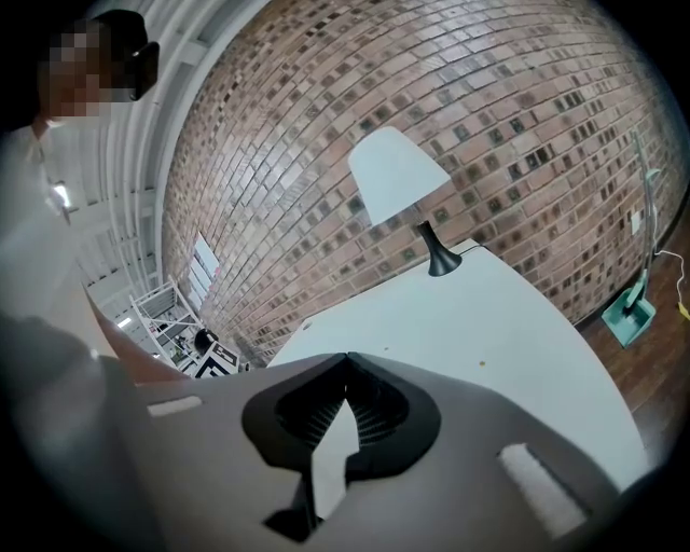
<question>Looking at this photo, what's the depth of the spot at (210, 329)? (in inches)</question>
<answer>64.2 inches</answer>
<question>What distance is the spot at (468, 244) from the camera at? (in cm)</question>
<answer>40.8 centimeters</answer>
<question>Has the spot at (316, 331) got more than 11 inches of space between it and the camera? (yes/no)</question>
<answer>Yes</answer>
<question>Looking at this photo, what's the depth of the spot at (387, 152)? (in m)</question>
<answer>0.273 meters</answer>
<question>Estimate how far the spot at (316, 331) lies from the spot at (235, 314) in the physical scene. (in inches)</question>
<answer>37.9 inches</answer>
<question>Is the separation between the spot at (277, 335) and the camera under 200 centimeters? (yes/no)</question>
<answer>Yes</answer>
